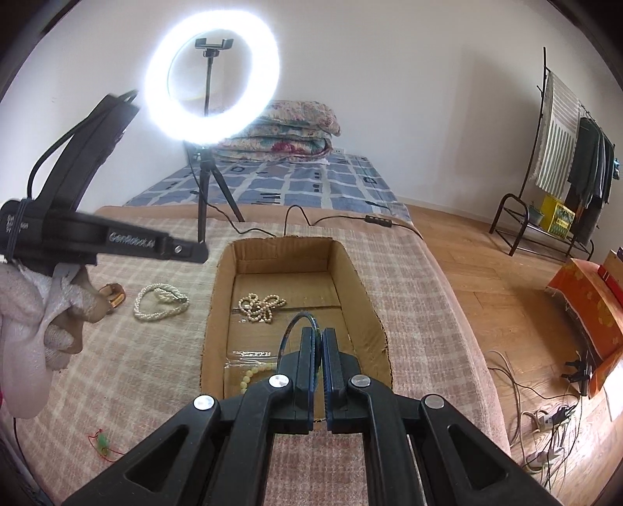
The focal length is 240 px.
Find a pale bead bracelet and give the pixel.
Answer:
(250, 374)

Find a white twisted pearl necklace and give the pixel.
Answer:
[159, 304]

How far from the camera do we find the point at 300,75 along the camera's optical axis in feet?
3.839

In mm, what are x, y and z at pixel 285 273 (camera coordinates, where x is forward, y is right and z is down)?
(384, -45, 4)

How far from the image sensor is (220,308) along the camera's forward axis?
268 mm

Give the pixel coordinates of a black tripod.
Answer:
(208, 79)

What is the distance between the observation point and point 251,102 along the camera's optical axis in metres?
0.317

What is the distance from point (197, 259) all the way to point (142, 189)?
900mm

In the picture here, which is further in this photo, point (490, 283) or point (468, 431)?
point (490, 283)

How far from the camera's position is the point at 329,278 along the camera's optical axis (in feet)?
1.249

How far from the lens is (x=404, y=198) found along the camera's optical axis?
1.674 meters

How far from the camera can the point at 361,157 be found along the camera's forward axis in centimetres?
140.2

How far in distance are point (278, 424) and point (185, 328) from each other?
0.278 m

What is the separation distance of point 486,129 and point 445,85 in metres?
0.472

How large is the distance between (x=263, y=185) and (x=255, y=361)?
696 millimetres

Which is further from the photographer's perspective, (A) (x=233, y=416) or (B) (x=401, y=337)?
(B) (x=401, y=337)

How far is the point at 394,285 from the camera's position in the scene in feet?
1.284

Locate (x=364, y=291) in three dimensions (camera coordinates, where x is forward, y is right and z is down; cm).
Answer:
(28.0, 6.0, 2.5)

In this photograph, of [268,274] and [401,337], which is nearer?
[401,337]

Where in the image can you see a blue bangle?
[292,325]

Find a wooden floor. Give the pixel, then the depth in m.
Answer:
[486, 280], 1.006 m

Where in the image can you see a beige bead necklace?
[261,306]

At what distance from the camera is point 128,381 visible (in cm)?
20.4
